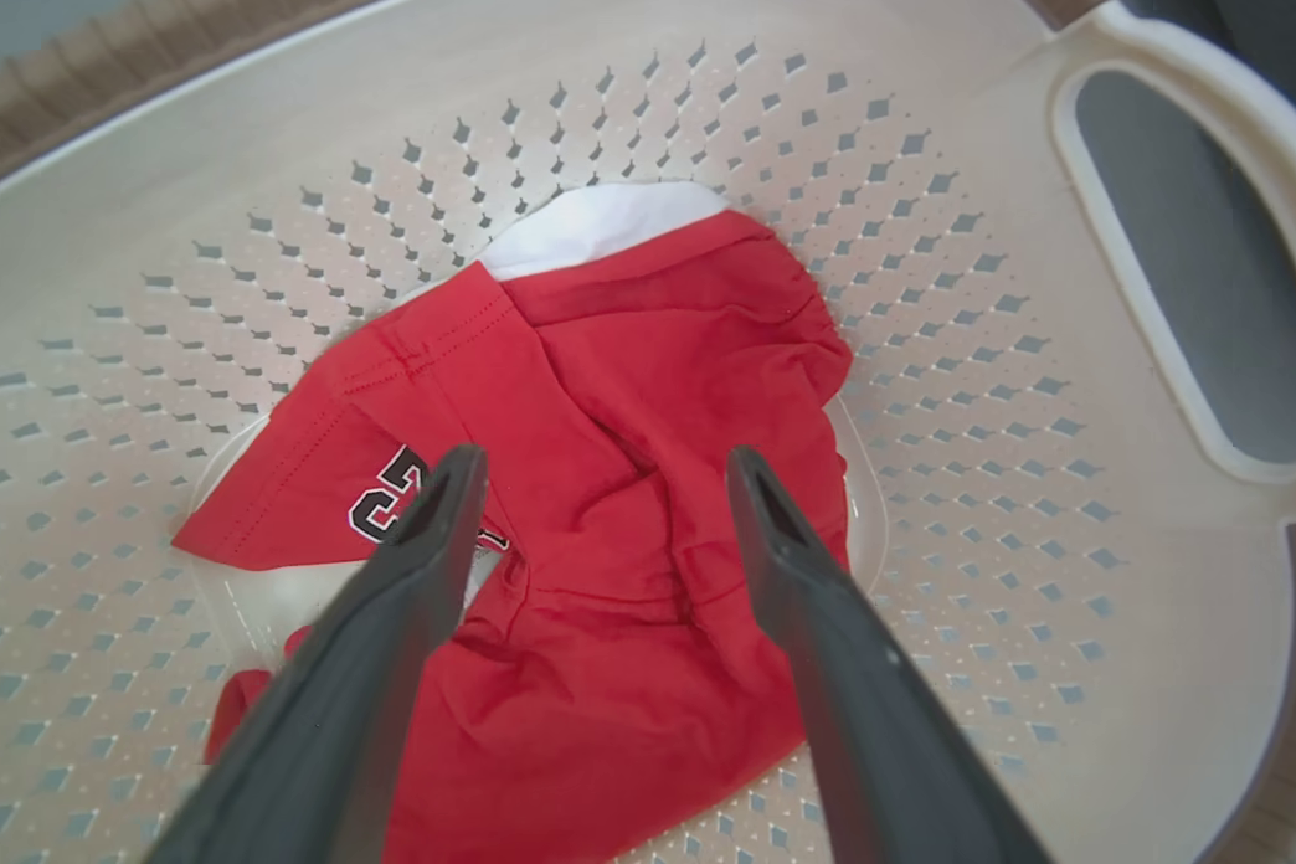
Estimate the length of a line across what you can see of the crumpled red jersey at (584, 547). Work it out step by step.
Real size ≈ 18.3 cm
Endpoints: (418, 297), (743, 786)
Apparent size = √((743 - 418)² + (786 - 297)²) = 587 px
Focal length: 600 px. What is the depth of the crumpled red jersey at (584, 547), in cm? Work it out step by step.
Distance = focal length · real size / apparent size = 600 · 18.3 / 587 = 18.7 cm
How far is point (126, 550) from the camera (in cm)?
17.9
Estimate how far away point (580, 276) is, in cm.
19.1
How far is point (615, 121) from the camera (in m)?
0.18
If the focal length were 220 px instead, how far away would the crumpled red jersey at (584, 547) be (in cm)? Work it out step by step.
Distance = focal length · real size / apparent size = 220 · 18.3 / 587 = 6.9 cm
